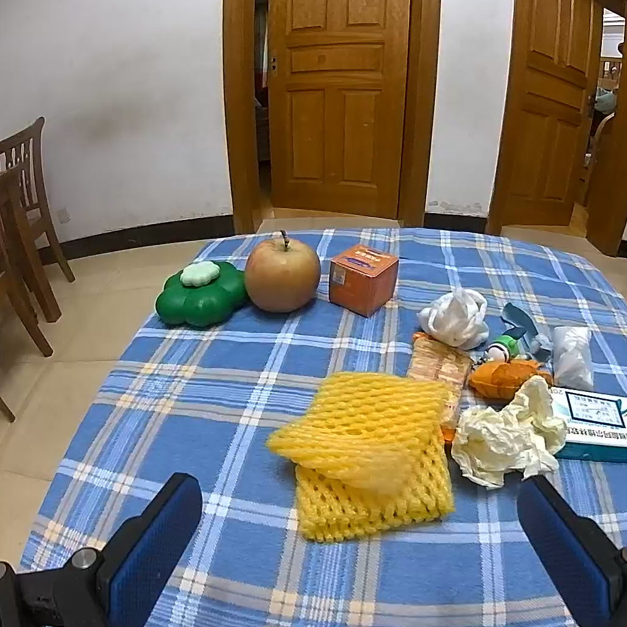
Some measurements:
<question>For an observer opposite the camera and looking at it, does the apple appear to the right of the white tissue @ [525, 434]?
A: no
B: yes</question>
<answer>B</answer>
<question>Which vertical edge of the frame is not the closest one to the white tissue, right or left?
A: right
B: left</question>
<answer>B</answer>
